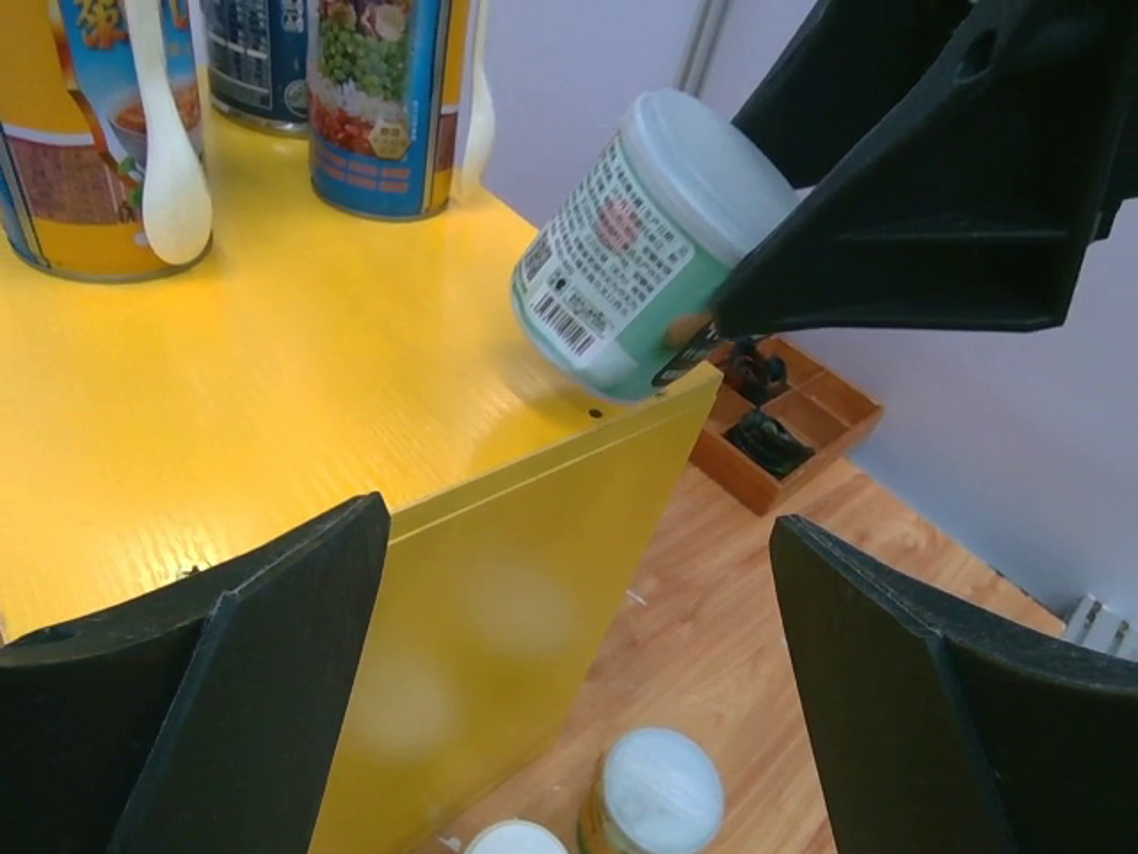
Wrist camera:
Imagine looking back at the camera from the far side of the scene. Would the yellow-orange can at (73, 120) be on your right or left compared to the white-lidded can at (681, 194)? right
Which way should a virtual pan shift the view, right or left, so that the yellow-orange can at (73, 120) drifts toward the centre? left
